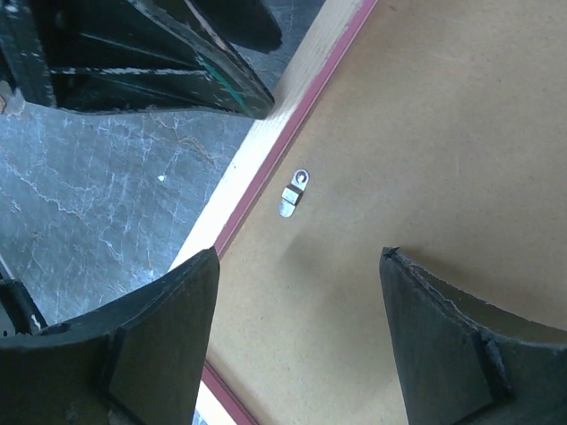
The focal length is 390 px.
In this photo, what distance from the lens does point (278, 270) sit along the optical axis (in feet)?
0.597

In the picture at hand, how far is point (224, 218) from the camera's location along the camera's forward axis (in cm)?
18.5

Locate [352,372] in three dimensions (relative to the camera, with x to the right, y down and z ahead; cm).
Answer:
(3.0, 6.9, 16.4)

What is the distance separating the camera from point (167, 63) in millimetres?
135

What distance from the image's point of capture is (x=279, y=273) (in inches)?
7.14

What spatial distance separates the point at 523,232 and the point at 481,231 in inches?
0.54

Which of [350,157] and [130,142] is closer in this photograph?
[350,157]

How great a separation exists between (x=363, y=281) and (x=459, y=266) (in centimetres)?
3.9

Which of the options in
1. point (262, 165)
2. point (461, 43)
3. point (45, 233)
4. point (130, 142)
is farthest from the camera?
point (45, 233)

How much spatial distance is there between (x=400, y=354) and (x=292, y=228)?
77 millimetres

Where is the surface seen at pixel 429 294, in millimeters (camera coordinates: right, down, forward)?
(36, 20, 94)

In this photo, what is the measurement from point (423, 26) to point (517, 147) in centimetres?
5.8

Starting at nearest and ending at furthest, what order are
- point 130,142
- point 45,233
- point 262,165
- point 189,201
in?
1. point 262,165
2. point 189,201
3. point 130,142
4. point 45,233

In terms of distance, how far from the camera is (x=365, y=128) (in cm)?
15.9

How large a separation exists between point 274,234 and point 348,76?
0.078m

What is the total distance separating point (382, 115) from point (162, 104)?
8.7 cm

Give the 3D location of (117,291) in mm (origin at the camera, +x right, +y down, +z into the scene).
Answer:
(-108, 52, 258)

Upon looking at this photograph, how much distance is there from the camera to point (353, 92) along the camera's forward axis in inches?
6.35

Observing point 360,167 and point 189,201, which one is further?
point 189,201

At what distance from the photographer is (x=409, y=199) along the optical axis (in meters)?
0.150

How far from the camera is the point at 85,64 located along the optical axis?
0.127m

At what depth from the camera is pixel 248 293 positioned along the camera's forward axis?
0.627 ft

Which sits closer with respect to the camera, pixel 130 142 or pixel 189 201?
pixel 189 201
